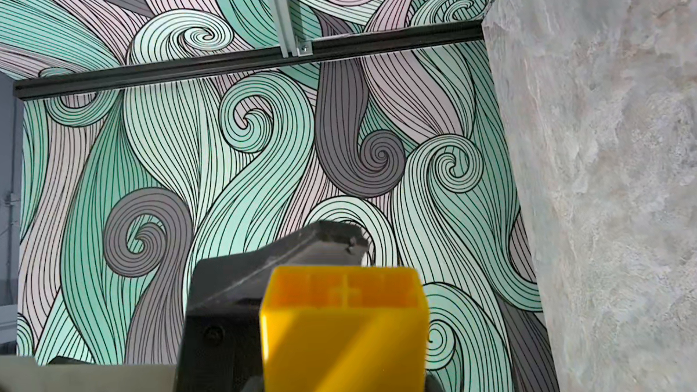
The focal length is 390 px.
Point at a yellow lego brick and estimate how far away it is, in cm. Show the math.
Pixel: (343, 317)
Edge pixels: (263, 369), (424, 369)
Apparent size = 424 - 263 = 161 px
Real size: about 3.8 cm
Distance = focal length * real size / apparent size = 390 * 3.8 / 161 = 9.2 cm
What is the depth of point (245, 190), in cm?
77.3
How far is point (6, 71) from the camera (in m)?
0.781
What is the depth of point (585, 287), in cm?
51.8
